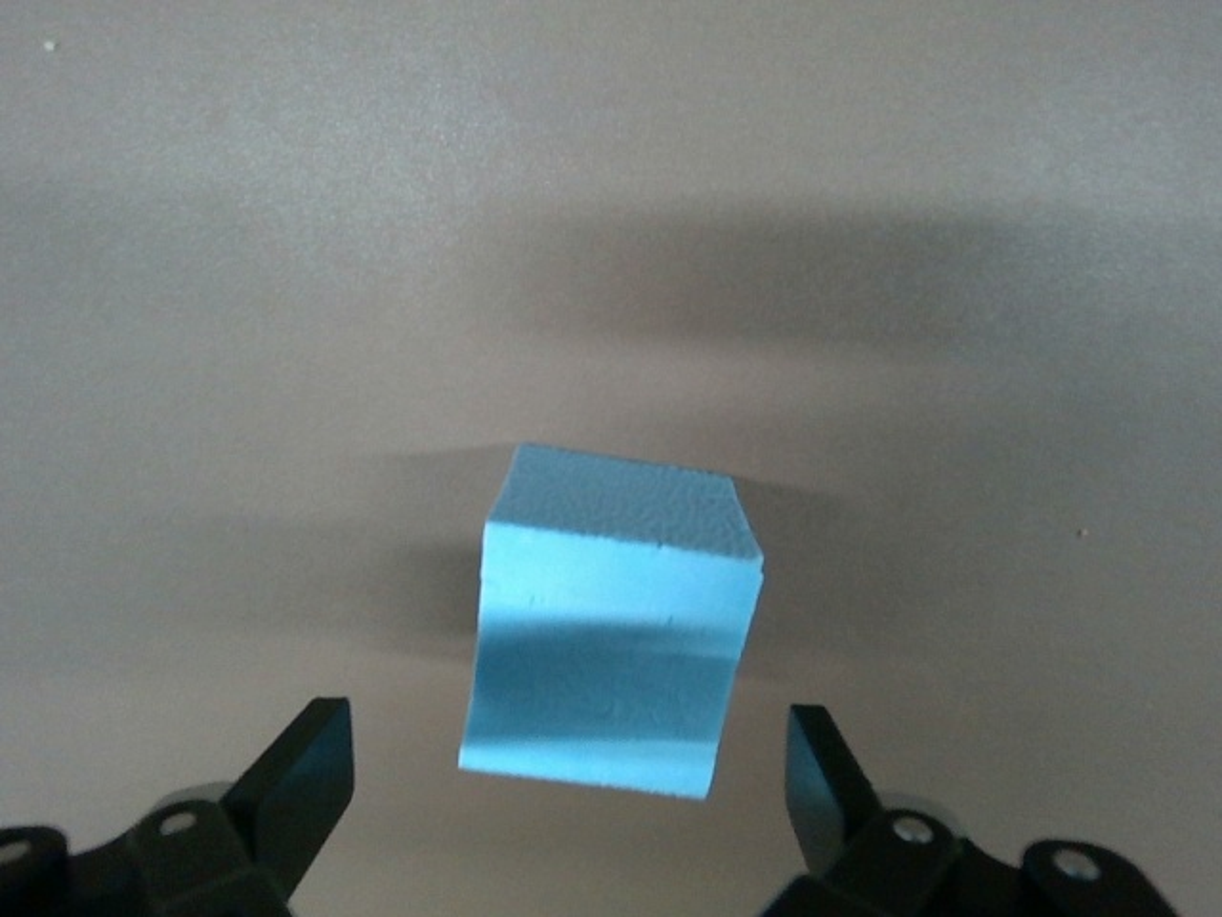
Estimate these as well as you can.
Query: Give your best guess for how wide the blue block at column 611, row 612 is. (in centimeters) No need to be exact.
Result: ~5 centimeters
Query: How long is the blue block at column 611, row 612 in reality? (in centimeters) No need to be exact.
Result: ~8 centimeters
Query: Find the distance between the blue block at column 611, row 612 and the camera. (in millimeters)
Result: ~148 millimeters
